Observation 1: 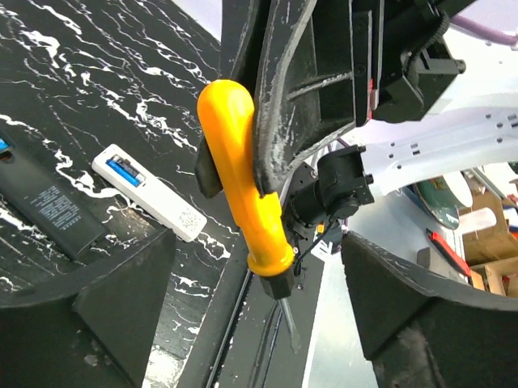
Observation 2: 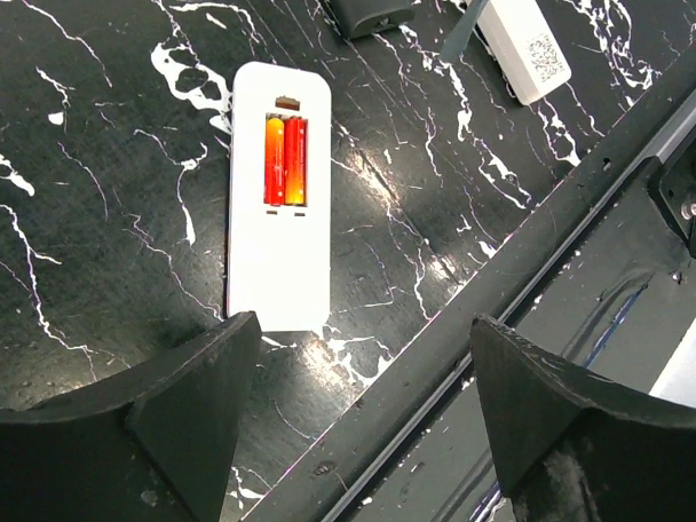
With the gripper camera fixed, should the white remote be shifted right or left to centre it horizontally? left
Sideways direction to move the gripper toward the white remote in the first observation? left
